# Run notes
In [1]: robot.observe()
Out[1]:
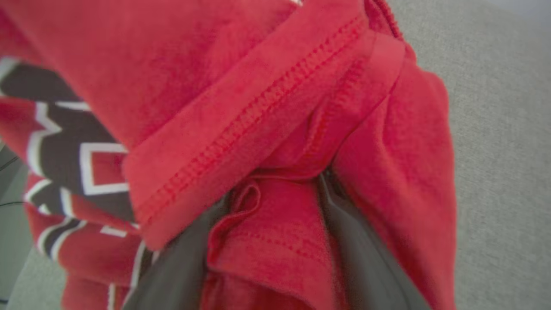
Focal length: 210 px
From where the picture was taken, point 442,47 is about 14 cm away.
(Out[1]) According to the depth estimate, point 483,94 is 13 cm from the camera.
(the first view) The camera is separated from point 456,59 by 13 cm.
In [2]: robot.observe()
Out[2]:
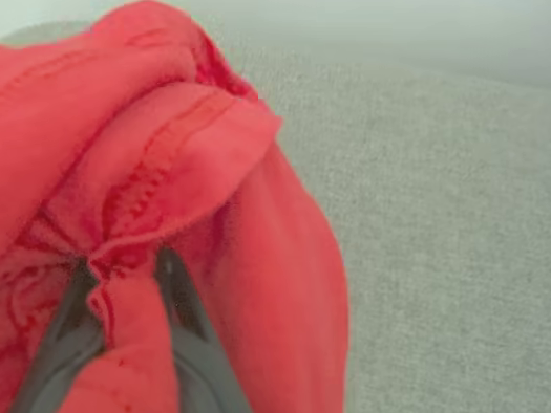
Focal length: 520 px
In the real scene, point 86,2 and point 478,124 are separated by 35 cm, point to point.
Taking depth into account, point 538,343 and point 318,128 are 13 cm apart.
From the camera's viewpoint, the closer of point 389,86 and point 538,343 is point 538,343.
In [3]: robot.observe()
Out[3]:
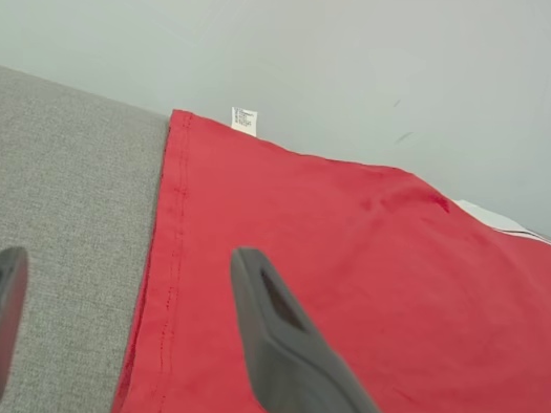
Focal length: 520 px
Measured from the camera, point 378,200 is 42 cm away.
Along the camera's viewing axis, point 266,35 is 58 cm out.
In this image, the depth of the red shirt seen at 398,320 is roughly 32 cm.
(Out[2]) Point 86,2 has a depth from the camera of 45 cm.
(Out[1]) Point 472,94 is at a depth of 13 cm.
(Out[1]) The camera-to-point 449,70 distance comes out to 13 cm.
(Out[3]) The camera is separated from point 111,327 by 22 cm.
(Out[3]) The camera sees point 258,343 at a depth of 9 cm.
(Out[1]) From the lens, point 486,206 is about 11 cm away.
